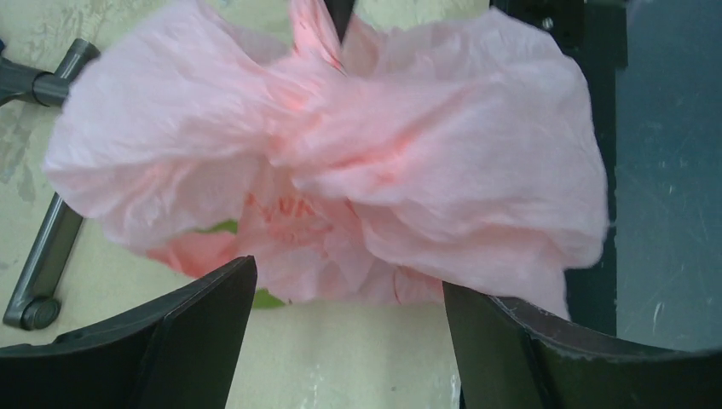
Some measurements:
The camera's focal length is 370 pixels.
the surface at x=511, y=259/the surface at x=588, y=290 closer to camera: surface at x=511, y=259
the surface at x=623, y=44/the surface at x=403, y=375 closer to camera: surface at x=403, y=375
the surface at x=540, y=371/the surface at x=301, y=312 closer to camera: surface at x=540, y=371
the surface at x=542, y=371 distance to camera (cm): 6.7
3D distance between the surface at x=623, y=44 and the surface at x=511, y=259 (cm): 34.1
